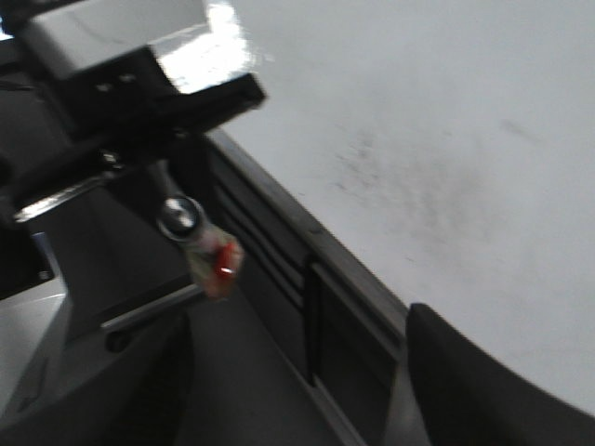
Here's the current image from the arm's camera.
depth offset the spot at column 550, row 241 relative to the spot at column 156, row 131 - 4 cm
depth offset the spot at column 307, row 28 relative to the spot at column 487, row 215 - 16 cm
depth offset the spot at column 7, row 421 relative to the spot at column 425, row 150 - 8 cm
